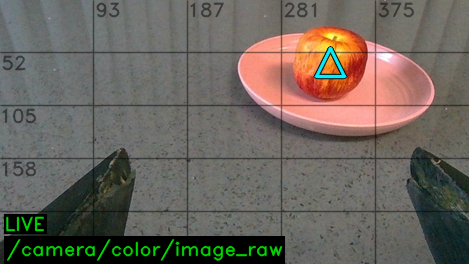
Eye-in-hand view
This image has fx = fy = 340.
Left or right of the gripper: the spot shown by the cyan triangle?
From what I can see, right.
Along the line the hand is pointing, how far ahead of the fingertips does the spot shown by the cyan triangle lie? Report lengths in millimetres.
194 mm ahead.
